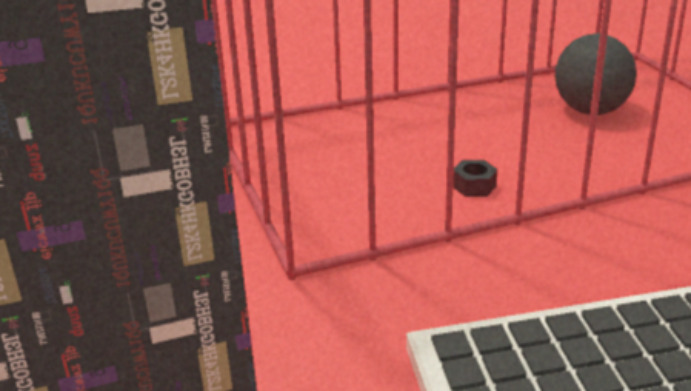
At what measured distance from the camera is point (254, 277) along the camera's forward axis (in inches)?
18.11

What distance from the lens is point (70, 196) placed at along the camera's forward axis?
0.749 feet

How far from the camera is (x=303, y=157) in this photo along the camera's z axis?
1.890 ft

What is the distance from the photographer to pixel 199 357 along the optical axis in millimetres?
268

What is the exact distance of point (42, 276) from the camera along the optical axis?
0.779ft

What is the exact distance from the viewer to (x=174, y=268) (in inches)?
9.80

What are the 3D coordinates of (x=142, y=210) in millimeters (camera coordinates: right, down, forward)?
(-55, 4, 237)

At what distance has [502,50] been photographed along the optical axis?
66.3 centimetres

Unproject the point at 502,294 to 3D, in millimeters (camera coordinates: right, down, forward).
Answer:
(84, 53, 436)

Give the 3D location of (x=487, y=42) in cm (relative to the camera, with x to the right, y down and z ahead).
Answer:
(13.2, -14.3, 76.0)

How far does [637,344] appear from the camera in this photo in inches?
14.67

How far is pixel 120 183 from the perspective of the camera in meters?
0.231
